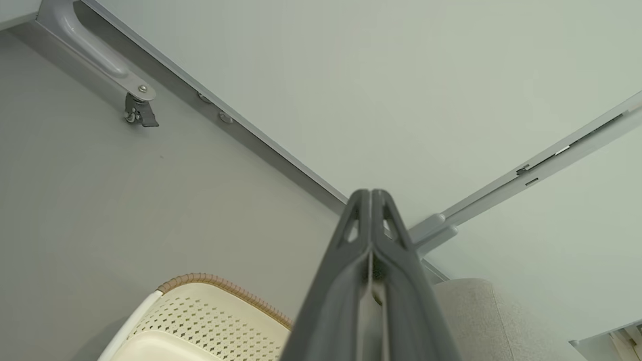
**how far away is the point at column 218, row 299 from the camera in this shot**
roughly 45.8 cm

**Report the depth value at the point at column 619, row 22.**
roughly 55.9 cm

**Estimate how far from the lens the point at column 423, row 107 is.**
roughly 72.0 cm

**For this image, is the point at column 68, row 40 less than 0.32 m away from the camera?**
no

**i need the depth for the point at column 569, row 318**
roughly 114.0 cm

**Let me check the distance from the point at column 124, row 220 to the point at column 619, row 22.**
roughly 96.0 cm

